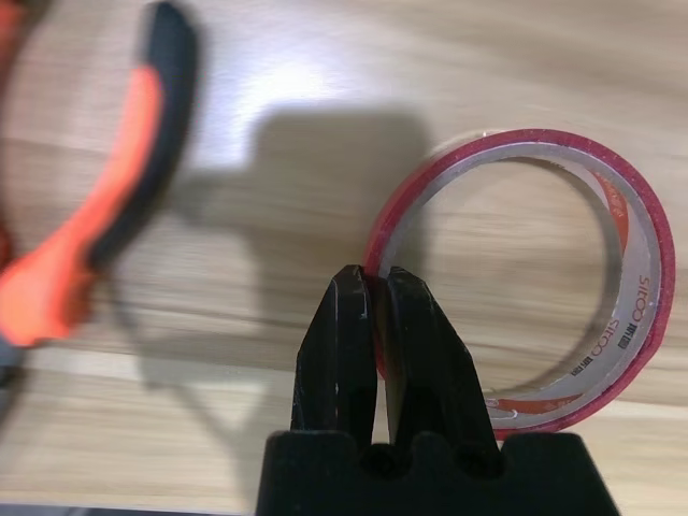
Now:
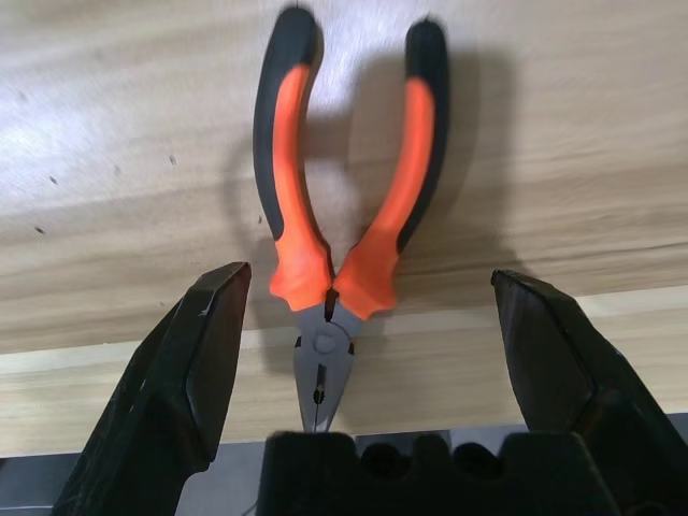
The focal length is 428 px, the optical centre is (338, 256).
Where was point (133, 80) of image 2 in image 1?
out of view
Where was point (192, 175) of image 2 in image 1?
out of view
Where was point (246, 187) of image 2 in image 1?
out of view
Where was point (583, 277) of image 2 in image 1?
hidden
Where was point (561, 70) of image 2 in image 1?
[335, 119]
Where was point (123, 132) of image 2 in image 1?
out of view
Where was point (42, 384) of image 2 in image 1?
out of view
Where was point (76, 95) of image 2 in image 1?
out of view
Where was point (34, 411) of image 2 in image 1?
out of view
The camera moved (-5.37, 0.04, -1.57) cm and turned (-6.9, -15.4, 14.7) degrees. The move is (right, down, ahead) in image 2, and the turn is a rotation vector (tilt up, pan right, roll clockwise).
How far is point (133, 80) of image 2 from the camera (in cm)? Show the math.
In image 1: out of view, so can't triangulate
Depth ≈ 15.2 cm
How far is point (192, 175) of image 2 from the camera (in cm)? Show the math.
In image 1: out of view, so can't triangulate
Depth ≈ 16.0 cm
